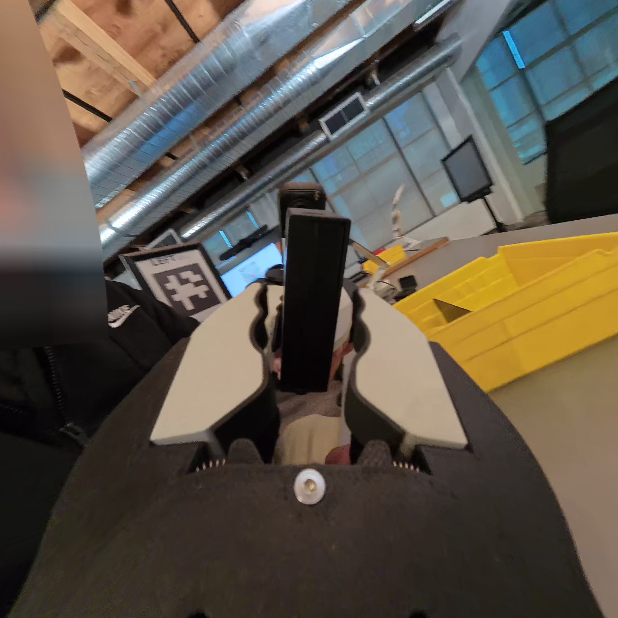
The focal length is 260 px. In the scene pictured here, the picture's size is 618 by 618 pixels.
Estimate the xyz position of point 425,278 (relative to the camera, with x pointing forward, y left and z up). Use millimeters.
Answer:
(1084, -486, 129)

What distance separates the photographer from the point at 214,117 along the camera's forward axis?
327.3cm

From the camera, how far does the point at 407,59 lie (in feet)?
13.04

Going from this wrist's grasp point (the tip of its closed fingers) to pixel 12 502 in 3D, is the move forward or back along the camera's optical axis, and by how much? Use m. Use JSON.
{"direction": "forward", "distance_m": 0.042}

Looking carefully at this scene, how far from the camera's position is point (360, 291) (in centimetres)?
11.9

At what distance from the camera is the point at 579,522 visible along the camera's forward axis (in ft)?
0.55

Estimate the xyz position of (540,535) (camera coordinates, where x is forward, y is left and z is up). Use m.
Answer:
(0.047, -0.042, -0.041)

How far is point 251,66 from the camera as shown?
234.5cm

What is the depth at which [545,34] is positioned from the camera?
12.788 feet

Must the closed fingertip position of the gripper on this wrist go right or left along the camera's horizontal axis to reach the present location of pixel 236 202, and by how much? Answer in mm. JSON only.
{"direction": "left", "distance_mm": 1269}

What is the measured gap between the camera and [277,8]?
6.794ft

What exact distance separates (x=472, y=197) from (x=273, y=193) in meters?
3.80

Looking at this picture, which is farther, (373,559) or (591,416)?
(591,416)

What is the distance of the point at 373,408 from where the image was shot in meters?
0.07

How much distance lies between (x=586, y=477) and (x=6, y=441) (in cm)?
44.0

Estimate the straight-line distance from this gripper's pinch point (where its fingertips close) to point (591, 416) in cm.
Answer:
27.6

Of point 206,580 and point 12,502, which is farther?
point 12,502

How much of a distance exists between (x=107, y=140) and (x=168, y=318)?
2972 mm

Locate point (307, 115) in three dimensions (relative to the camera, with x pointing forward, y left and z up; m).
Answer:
(3.953, 0.027, 2.957)

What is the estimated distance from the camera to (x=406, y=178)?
4.73m

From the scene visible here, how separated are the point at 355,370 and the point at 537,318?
0.31 metres

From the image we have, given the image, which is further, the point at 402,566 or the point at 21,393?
the point at 21,393

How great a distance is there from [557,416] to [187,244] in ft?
3.00

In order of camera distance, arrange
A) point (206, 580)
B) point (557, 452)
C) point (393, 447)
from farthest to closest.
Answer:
point (557, 452) > point (393, 447) > point (206, 580)

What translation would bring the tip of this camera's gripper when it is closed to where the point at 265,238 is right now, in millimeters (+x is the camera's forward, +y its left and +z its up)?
(3725, 656, 1039)

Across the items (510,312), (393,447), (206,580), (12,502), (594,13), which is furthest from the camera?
(594,13)

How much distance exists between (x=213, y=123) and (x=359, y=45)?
1886 millimetres
